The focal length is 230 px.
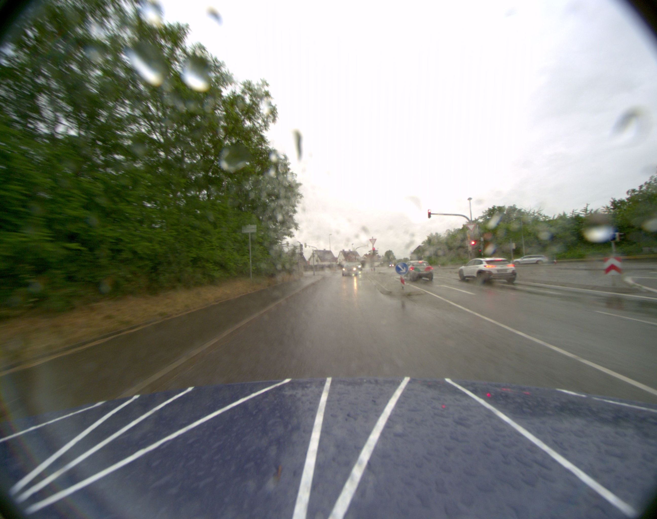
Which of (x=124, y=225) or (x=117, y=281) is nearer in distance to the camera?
(x=117, y=281)

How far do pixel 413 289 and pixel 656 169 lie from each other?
143 feet

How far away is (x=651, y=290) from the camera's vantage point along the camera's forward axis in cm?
993

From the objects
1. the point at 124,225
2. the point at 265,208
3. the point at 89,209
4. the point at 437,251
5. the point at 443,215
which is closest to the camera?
the point at 89,209

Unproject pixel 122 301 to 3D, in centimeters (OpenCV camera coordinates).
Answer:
(-546, 103, 607)

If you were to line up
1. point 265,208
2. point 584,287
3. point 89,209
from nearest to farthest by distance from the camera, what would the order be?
point 89,209, point 584,287, point 265,208

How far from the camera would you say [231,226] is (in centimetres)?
1187

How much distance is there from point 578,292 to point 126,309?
1679 cm

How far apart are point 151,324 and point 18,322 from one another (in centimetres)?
210

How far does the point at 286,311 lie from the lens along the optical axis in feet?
25.7

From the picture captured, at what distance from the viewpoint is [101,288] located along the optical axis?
17.6 feet

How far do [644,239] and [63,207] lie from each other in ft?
197

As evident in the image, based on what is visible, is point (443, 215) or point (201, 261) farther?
point (443, 215)

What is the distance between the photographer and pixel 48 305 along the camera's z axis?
4.35m

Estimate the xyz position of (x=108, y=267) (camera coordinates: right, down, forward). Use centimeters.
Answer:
(-516, 12, 537)

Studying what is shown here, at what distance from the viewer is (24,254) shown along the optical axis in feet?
12.9

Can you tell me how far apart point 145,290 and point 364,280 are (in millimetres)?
15976

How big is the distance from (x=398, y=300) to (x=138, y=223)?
30.5ft

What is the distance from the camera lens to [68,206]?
4.72 metres

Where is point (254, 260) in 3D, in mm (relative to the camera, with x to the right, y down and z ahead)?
(-4434, -114, 13529)

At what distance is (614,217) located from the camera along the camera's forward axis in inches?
1443

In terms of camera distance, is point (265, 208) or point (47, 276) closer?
point (47, 276)

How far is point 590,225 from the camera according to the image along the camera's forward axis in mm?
38116
